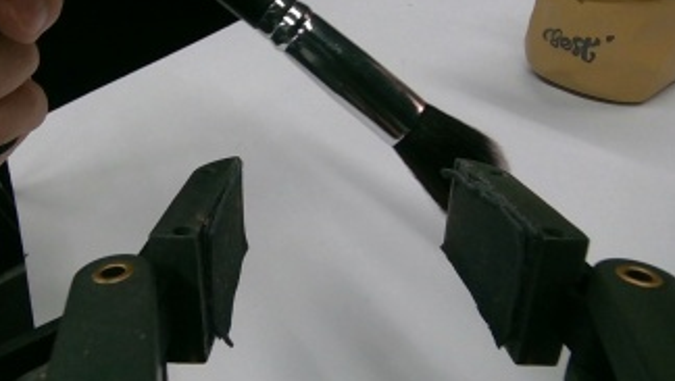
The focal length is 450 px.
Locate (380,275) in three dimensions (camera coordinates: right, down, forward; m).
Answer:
(0.018, 0.037, 0.202)

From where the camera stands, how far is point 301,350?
0.601ft

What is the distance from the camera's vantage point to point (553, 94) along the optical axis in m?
0.27

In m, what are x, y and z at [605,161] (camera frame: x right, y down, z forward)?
(0.126, -0.014, 0.221)

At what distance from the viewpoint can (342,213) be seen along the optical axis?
234mm

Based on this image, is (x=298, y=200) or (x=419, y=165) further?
(x=298, y=200)

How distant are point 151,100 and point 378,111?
0.32 meters

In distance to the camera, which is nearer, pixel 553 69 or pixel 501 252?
pixel 501 252

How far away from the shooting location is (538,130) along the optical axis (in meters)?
0.25

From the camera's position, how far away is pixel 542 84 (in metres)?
0.28

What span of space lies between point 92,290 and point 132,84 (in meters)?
0.41

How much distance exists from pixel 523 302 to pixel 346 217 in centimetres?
15.7

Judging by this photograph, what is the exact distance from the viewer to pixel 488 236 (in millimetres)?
85

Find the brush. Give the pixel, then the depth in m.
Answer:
[340,61], 0.112 m

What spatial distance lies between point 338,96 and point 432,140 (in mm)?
27

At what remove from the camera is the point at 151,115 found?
0.36m

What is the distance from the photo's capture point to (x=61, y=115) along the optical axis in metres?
0.40

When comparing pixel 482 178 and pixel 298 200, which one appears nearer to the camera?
pixel 482 178
